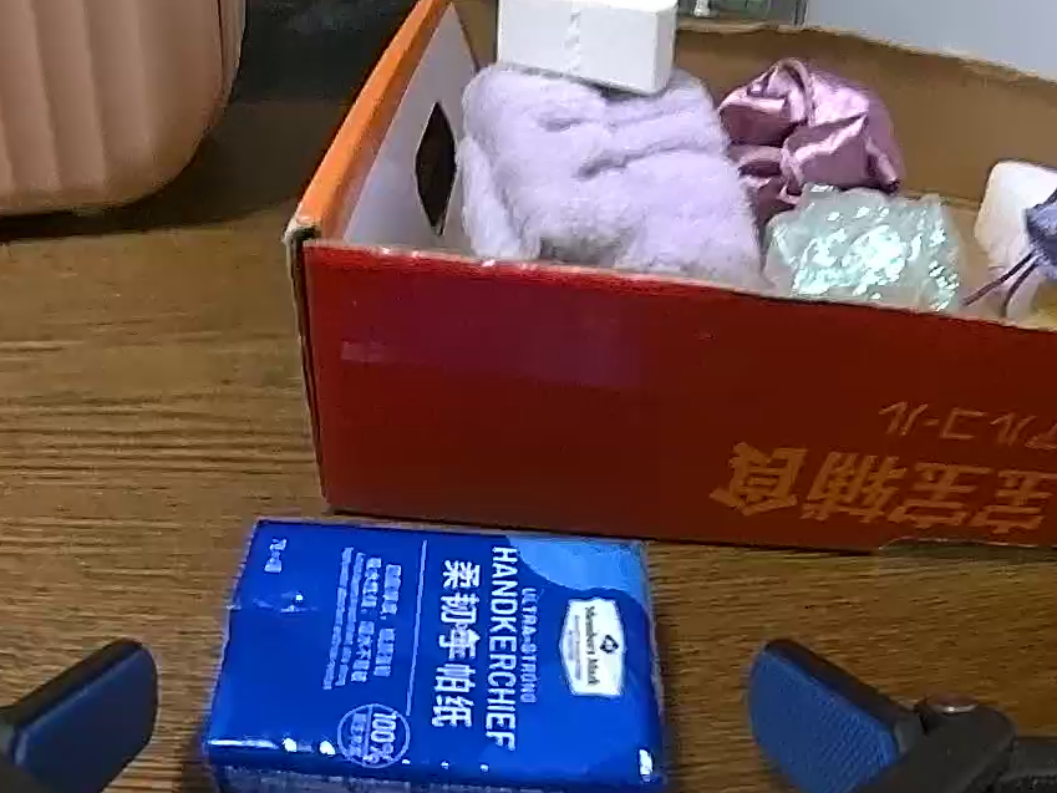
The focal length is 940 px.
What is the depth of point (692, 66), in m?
0.34
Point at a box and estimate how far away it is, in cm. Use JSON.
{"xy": [506, 395], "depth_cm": 18.0}
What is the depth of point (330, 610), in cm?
15.5
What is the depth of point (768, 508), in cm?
19.2
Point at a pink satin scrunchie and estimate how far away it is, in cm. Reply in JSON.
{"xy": [844, 137], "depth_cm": 25.7}
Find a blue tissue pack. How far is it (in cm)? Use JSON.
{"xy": [415, 681], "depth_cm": 14.5}
